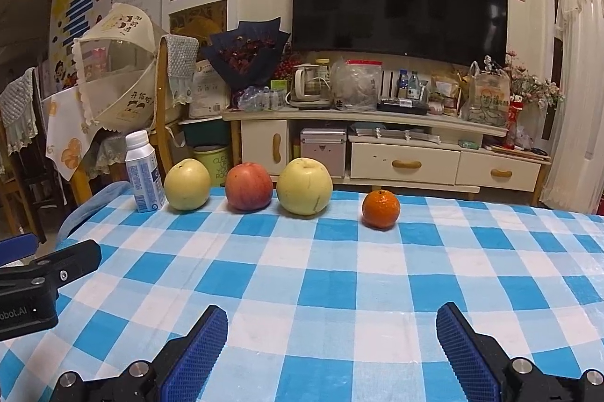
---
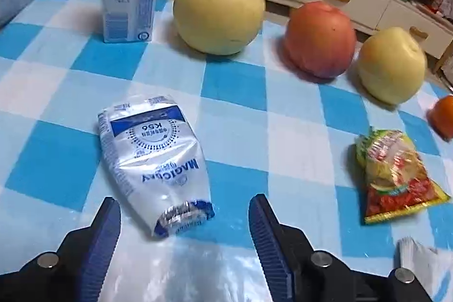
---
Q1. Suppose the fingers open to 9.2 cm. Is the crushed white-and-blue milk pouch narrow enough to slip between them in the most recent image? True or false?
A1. true

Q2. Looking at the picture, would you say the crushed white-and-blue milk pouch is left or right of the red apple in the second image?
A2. left

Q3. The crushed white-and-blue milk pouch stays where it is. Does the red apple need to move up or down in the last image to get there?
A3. down

